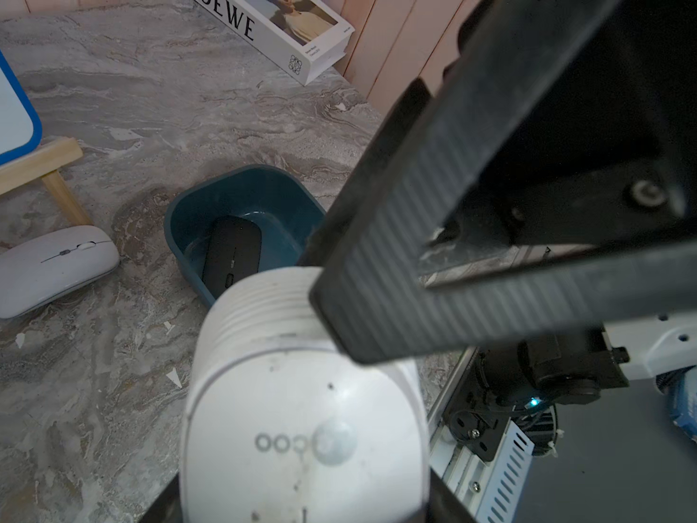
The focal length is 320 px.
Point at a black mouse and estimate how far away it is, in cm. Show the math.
Pixel: (233, 255)
Opposite edges: (206, 254), (259, 262)
Apparent size = √((259 - 206)² + (262 - 254)²) = 54 px
True size ≈ 5.7 cm
Depth = focal length · true size / apparent size = 320 · 5.7 / 54 = 33.8 cm
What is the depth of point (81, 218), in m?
0.31
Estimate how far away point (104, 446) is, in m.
0.26
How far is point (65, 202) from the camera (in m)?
0.30
